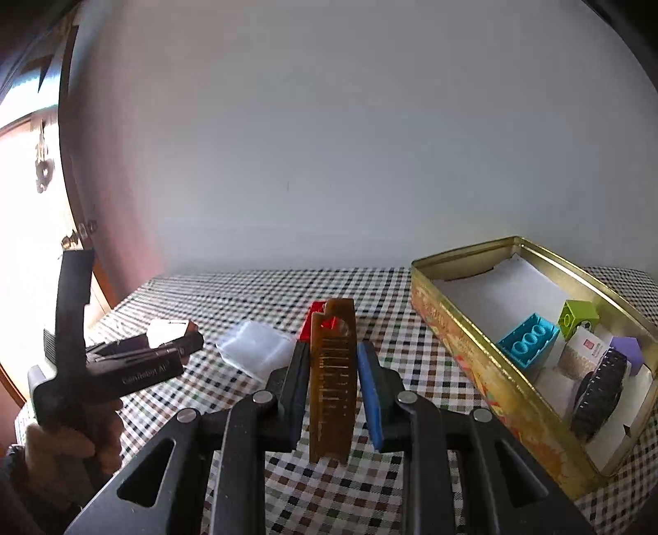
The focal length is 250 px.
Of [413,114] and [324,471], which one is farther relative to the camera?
[413,114]

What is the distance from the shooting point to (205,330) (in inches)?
11.82

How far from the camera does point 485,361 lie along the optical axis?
0.150 metres

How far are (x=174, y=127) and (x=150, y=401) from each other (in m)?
0.455

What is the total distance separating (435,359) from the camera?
203 mm

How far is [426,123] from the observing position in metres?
0.249

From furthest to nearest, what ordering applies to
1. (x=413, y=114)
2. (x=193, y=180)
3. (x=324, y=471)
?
(x=193, y=180) → (x=413, y=114) → (x=324, y=471)

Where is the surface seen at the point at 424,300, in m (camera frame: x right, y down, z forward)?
(0.093, 0.017, 0.240)

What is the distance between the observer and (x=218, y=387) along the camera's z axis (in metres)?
0.212

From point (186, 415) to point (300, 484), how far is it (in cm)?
10.9

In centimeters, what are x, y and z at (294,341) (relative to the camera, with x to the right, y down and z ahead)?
(-3.4, 5.5, 23.2)

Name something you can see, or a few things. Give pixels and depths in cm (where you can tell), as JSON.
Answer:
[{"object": "brown comb", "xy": [332, 379], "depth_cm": 10.9}, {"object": "black wheel", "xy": [598, 391]}, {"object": "green brick", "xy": [578, 314]}, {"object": "blue brick", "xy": [528, 339], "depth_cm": 14.3}, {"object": "gold tin box", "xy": [510, 382], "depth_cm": 12.2}]

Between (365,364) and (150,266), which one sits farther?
(150,266)

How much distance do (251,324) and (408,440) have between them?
0.729 feet

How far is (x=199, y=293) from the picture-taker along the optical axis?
402mm

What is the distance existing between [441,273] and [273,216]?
264 millimetres

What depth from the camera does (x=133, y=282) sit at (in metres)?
0.649

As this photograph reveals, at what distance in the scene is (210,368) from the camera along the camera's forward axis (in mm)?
236
